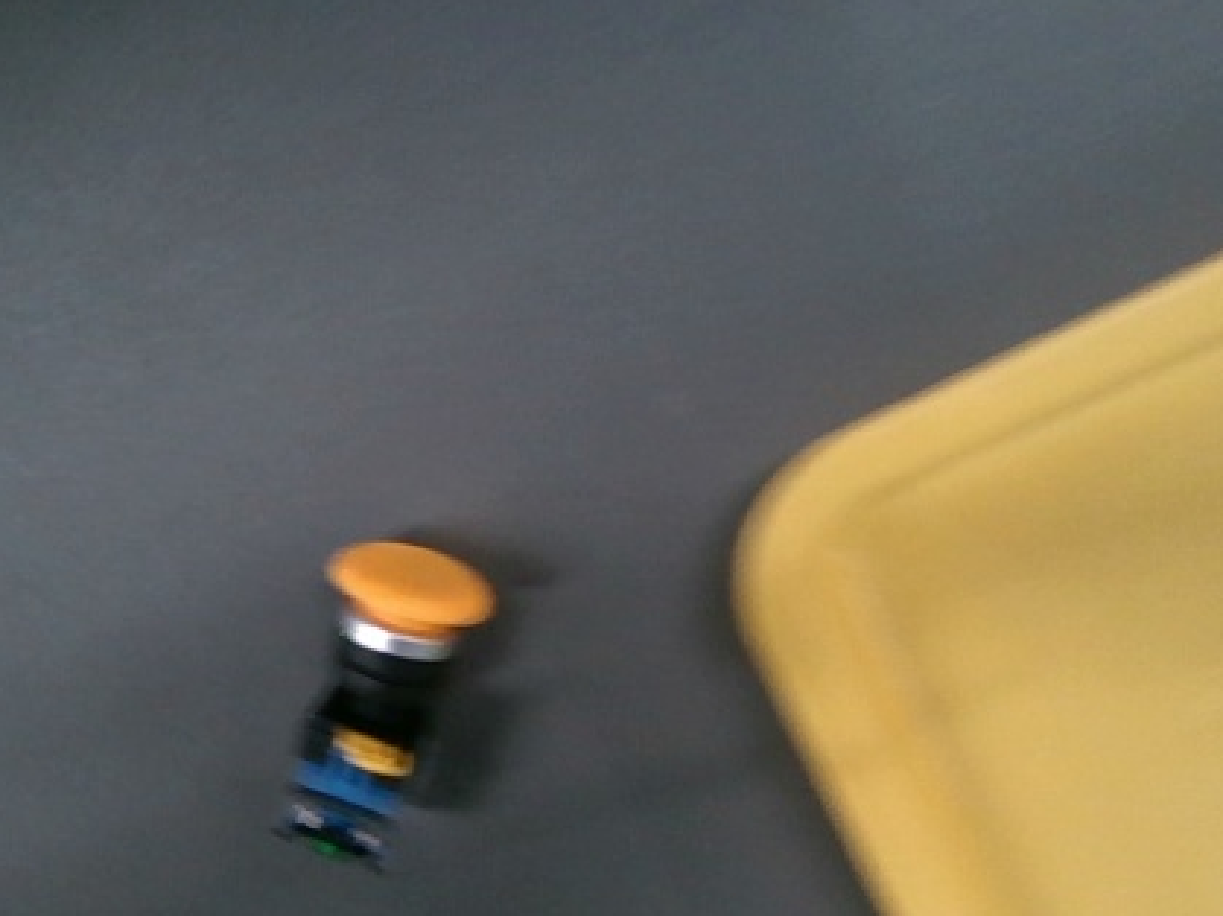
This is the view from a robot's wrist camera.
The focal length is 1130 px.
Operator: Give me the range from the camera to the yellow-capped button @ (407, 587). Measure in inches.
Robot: 10.6 inches
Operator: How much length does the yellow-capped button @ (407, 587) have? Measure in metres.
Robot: 0.038 metres
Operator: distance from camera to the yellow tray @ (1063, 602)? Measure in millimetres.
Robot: 270 millimetres
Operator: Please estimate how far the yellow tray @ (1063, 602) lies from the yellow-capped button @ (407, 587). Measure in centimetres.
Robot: 15.8 centimetres
